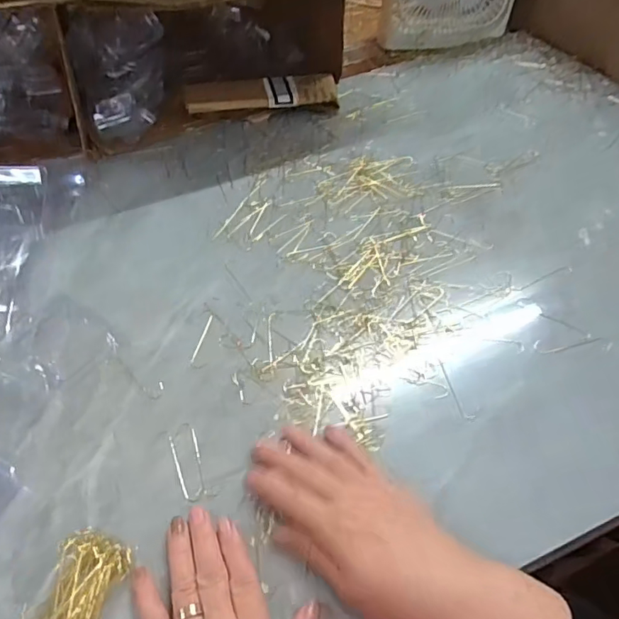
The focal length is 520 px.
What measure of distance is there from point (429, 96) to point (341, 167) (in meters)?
0.211

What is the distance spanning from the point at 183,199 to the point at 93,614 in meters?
0.419

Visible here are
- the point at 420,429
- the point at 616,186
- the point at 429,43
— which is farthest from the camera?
the point at 429,43

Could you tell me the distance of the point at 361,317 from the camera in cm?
48.1

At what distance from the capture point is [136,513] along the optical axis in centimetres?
35.9

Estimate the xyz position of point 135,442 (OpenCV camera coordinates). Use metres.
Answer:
(-0.137, 0.104, 0.396)

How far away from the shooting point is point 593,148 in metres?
0.663

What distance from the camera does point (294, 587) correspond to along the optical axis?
332mm

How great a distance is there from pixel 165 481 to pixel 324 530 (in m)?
0.126

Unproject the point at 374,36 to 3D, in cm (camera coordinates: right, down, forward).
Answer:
(10.3, -45.1, 88.2)

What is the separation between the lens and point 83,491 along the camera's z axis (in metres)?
0.369

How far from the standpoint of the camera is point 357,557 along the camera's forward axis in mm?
316

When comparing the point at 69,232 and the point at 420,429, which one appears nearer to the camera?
the point at 420,429

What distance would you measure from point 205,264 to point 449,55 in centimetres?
55.0

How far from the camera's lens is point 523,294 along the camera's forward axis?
1.664ft

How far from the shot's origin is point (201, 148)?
2.106 feet

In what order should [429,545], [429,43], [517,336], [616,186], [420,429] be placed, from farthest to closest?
[429,43] > [616,186] > [517,336] > [420,429] > [429,545]

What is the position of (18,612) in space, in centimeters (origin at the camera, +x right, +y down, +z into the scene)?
(-18.7, 19.4, 31.6)

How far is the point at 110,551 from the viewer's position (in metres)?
0.334

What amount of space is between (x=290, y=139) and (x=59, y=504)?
0.492 metres

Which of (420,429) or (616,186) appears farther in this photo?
(616,186)

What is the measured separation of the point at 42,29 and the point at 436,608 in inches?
27.34
